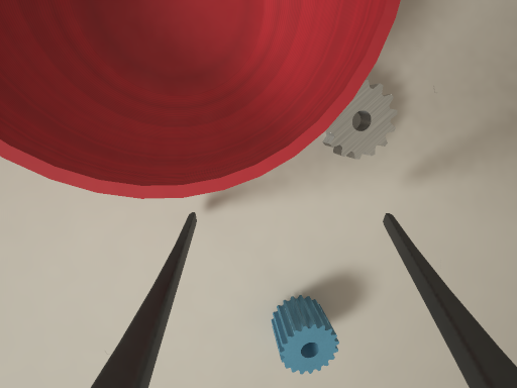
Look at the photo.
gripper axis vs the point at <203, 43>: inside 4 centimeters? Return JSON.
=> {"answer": false}
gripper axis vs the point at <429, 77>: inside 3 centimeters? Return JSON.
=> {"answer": false}
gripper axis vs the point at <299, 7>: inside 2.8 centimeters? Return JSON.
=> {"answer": false}
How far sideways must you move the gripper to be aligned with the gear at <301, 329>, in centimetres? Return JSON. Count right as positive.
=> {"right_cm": 0.5}
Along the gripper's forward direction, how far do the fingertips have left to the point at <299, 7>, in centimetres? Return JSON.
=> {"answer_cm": 2.1}
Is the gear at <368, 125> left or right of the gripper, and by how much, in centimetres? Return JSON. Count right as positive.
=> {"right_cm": 2.8}
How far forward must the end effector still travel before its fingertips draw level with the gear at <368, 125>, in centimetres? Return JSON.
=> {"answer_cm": 1.9}
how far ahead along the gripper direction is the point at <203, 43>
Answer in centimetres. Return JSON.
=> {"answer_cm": 2.1}
